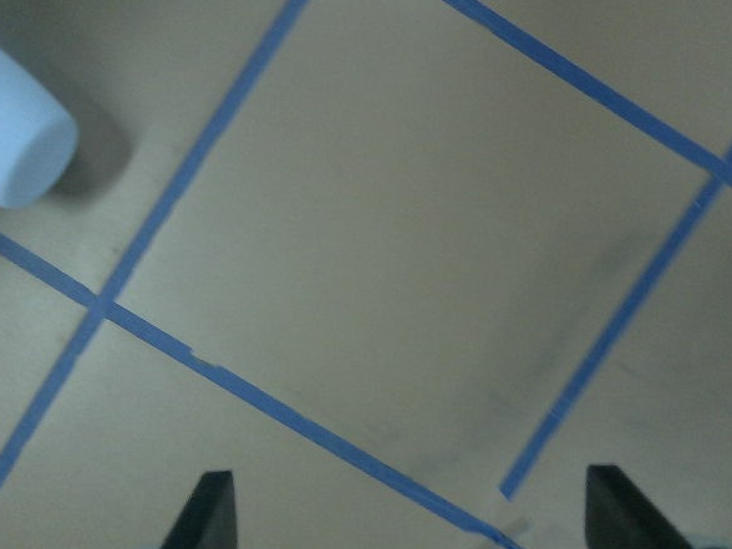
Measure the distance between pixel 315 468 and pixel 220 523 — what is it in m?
0.196

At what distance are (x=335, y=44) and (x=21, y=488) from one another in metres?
0.299

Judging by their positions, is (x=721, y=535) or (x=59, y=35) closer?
(x=59, y=35)

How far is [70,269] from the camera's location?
0.312 meters

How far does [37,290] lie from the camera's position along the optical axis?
1.024 ft

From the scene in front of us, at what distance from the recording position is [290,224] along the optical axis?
1.023 ft

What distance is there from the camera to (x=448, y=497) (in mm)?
323

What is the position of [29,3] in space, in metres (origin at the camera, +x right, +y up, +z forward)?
(-0.178, 0.144, 0.303)

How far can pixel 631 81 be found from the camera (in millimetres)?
310

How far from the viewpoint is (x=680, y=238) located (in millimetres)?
316

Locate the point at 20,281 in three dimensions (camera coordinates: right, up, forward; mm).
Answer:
(-187, -4, 312)

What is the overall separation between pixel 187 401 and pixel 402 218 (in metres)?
0.155

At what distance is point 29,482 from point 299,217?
0.211 m

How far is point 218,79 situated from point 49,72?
90 millimetres

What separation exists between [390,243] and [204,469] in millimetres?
162

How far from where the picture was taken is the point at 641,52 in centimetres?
30.9

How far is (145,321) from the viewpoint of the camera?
0.314m

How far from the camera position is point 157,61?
30.6cm

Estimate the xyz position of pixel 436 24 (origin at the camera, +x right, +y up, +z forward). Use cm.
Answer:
(3.7, 13.3, 30.6)
